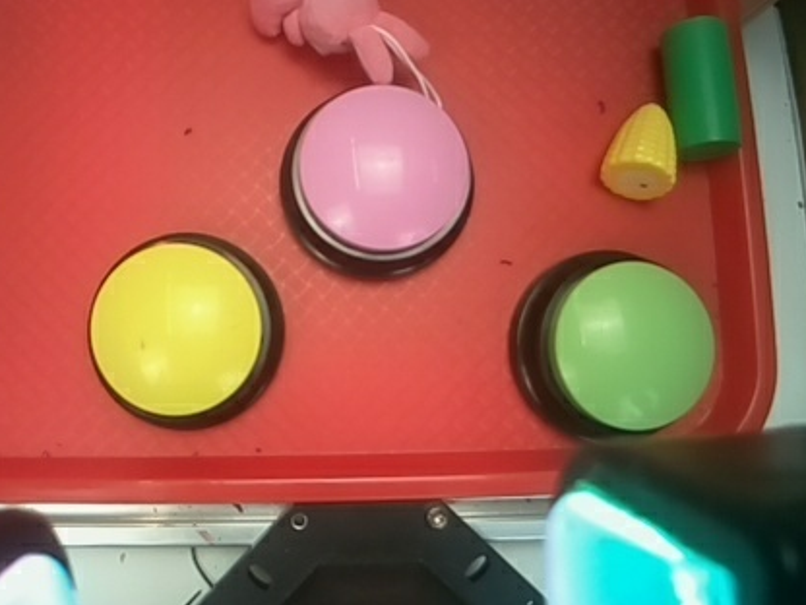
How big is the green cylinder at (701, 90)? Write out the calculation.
Actual size ≈ 6.6 cm
Edge pixels: (691, 19), (711, 157)
Apparent size = √((711 − 691)² + (157 − 19)²) = 139 px
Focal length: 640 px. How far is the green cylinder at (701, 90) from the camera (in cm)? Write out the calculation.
Depth = focal length × actual size ÷ apparent size = 640 × 6.6 ÷ 139 = 30.4 cm
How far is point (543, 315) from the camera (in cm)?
27.6
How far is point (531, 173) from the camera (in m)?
0.304
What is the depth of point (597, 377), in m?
0.261
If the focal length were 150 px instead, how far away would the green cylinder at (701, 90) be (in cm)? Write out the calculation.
Depth = focal length × actual size ÷ apparent size = 150 × 6.6 ÷ 139 = 7.1 cm
